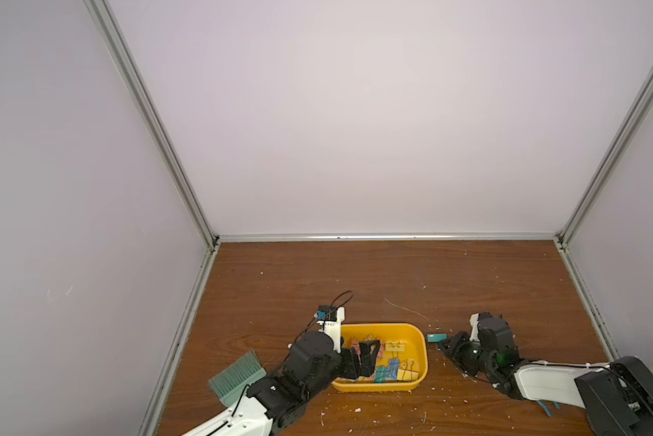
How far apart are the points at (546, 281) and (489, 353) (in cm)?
50.5
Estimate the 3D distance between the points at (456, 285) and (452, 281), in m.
0.019
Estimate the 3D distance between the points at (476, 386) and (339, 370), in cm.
39.2
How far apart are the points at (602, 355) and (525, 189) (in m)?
0.505
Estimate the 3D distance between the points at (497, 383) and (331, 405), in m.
0.391
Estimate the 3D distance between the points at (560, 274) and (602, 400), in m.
0.761
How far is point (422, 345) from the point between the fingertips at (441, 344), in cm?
6.5
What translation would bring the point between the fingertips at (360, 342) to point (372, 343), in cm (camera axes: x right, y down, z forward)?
2.6, -1.1, -6.2
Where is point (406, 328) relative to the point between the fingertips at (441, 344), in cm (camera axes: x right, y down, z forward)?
-8.9, -4.2, -0.9
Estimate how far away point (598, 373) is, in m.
0.503
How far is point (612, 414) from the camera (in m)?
0.461
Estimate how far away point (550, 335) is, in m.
1.014
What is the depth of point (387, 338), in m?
0.984
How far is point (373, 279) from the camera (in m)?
1.133
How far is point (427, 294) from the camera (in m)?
1.104
